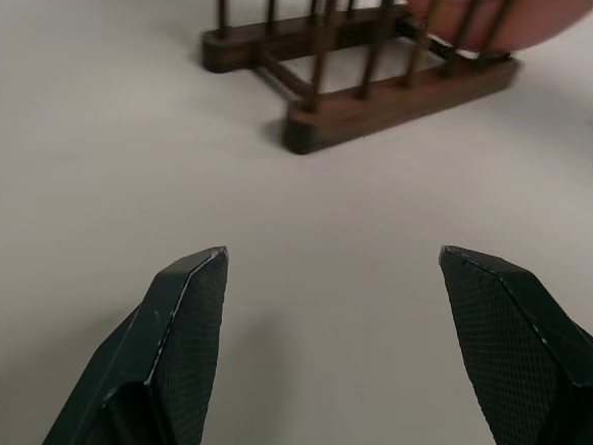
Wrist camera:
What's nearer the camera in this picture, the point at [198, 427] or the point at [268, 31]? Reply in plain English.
Pretty sure it's the point at [198, 427].
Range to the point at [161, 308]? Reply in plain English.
About 6.9 centimeters.
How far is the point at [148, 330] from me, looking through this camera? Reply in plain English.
Roughly 6.5 centimeters.
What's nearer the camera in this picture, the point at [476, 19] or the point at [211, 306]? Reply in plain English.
I'd say the point at [211, 306].
